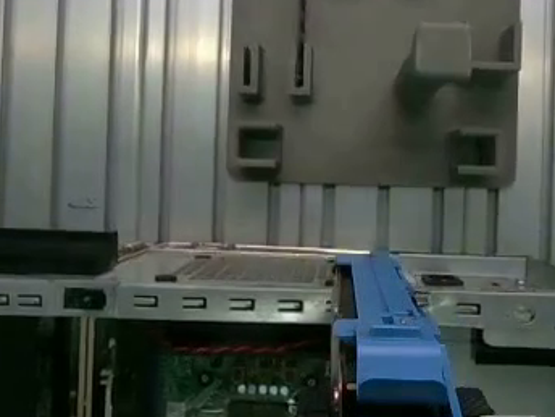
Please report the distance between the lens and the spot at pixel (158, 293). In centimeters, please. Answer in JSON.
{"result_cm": 30.2}
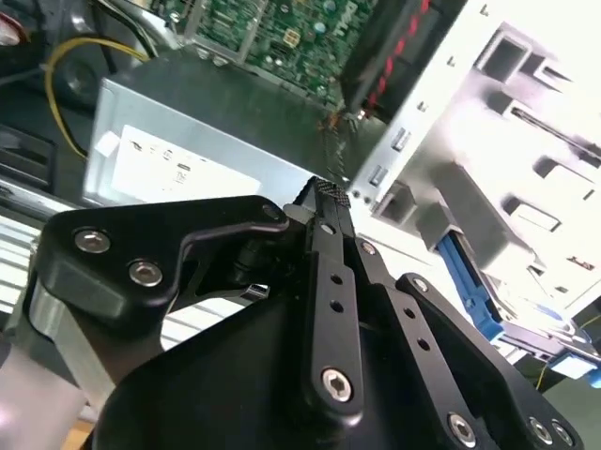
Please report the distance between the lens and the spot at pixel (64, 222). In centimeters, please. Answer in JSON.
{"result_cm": 7.3}
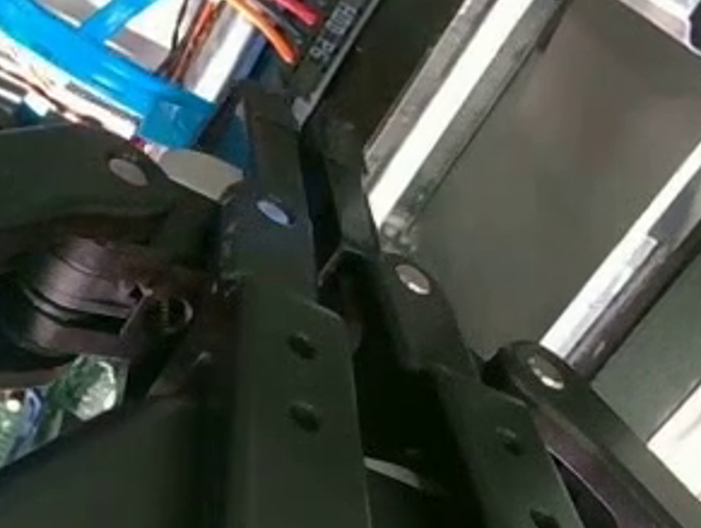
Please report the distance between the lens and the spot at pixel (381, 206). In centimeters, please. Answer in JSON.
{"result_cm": 18.4}
